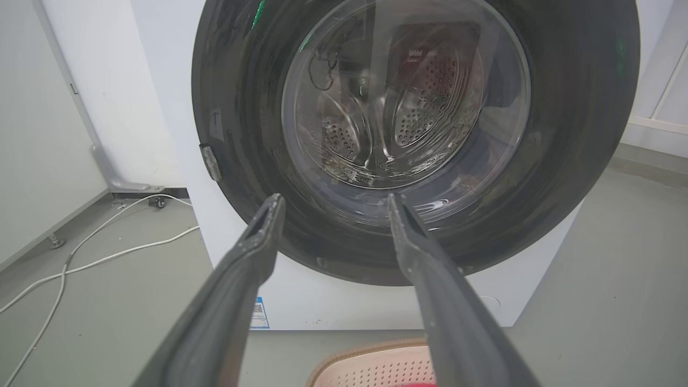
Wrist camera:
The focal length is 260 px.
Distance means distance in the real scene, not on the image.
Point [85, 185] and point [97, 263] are 35 cm apart.
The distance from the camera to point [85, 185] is 97 cm.
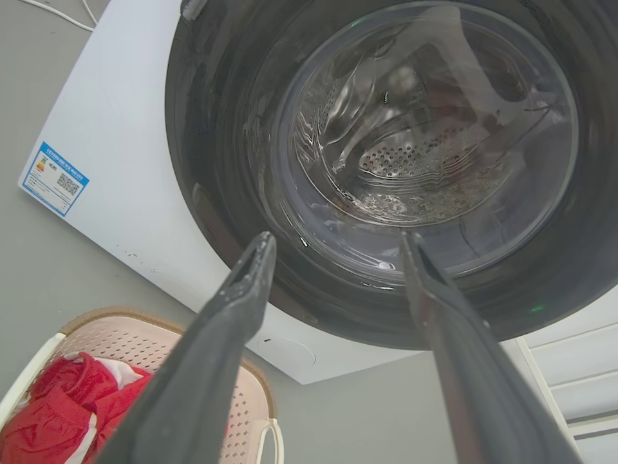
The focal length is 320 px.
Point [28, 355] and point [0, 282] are 11 cm apart.
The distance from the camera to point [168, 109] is 32 cm.
